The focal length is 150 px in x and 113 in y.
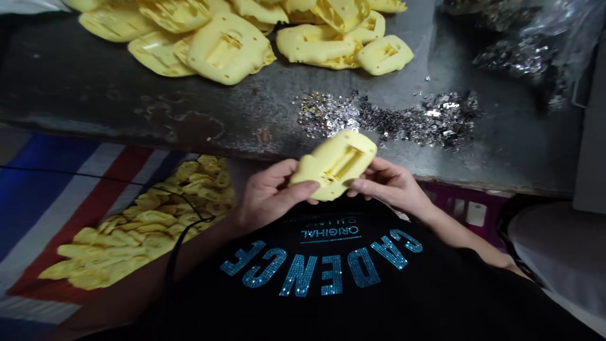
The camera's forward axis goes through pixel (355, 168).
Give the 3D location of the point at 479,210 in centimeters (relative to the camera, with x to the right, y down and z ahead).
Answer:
(89.1, 39.8, 109.9)

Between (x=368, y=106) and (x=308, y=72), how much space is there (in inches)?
4.83

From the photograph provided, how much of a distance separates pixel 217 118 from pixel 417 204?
1.074ft

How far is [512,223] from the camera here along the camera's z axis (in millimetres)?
476

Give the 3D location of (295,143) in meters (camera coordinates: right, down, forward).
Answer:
(-0.094, -0.053, 0.241)

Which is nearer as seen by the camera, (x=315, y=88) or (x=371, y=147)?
(x=371, y=147)

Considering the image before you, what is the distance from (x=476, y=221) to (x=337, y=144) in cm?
136.5

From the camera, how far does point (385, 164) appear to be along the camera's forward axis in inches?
7.57

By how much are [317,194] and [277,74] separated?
0.863 ft

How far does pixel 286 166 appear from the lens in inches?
6.69

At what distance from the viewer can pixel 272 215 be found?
16.6 cm

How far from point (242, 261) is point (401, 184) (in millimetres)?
189

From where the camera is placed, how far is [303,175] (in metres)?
0.167

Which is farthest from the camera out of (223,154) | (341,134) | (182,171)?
(182,171)

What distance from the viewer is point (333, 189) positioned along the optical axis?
185 mm

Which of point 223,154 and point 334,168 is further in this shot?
point 223,154

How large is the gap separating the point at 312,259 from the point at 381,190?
115 mm

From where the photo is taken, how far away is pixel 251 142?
232 millimetres

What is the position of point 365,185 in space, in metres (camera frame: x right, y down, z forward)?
(0.012, 0.025, 0.178)

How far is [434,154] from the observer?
0.282m

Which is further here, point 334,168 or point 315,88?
point 315,88

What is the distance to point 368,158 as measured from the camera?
0.177 m

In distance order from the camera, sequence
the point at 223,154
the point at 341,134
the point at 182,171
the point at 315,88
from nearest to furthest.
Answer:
the point at 341,134 < the point at 223,154 < the point at 315,88 < the point at 182,171
